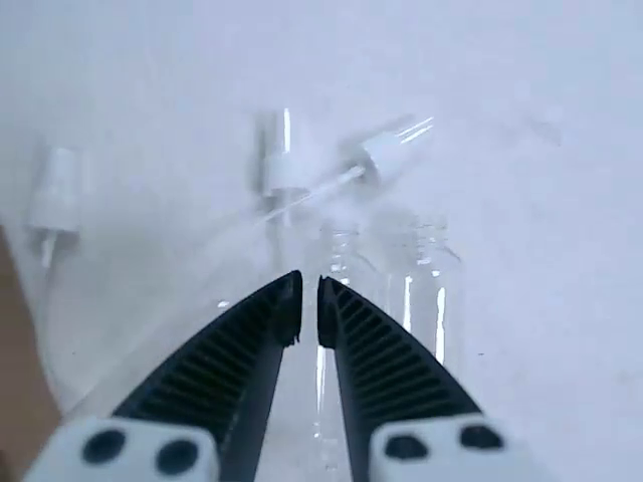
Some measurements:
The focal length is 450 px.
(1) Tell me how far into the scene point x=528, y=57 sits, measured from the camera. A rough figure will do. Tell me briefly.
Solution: The estimated depth of point x=528, y=57 from the camera is 25 cm.
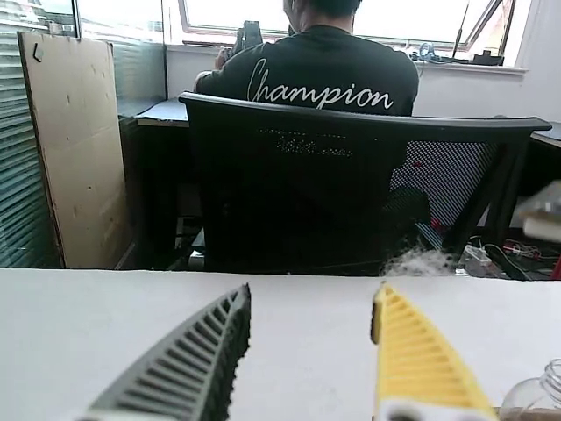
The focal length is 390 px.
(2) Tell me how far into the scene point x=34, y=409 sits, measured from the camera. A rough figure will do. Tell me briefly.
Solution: The estimated depth of point x=34, y=409 from the camera is 28 cm.
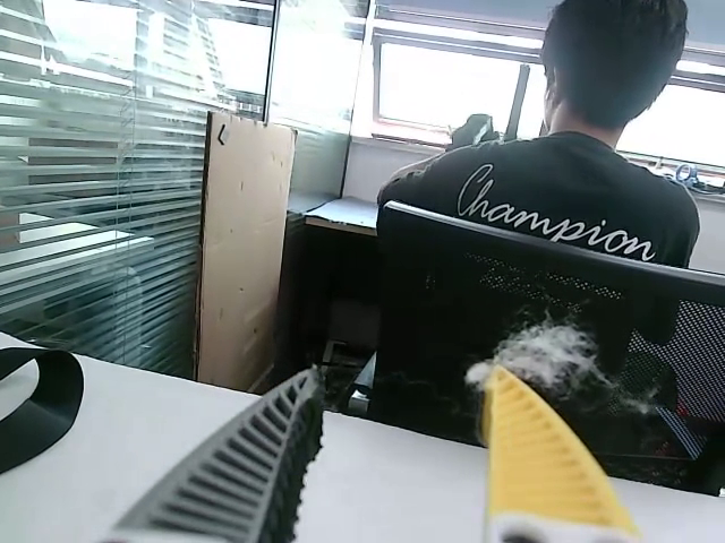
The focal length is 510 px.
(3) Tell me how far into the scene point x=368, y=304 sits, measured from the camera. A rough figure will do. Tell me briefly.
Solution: The estimated depth of point x=368, y=304 from the camera is 200 cm.
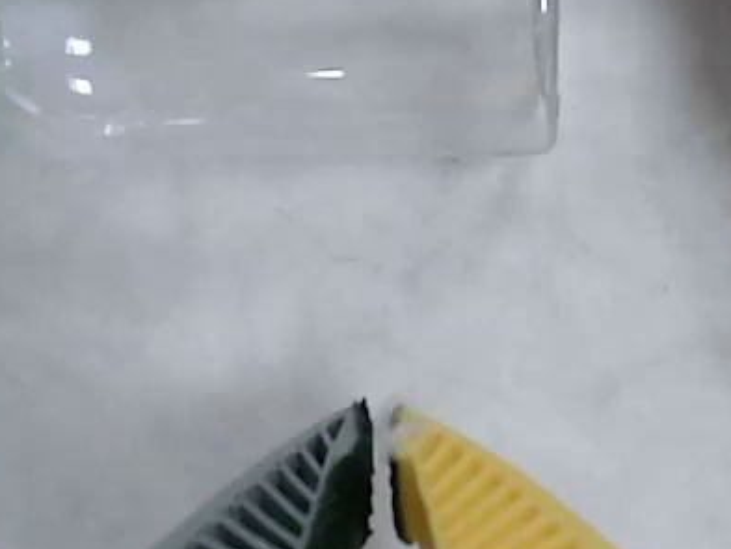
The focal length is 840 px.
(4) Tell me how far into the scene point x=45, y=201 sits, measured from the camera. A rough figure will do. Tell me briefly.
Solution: The estimated depth of point x=45, y=201 from the camera is 19 cm.
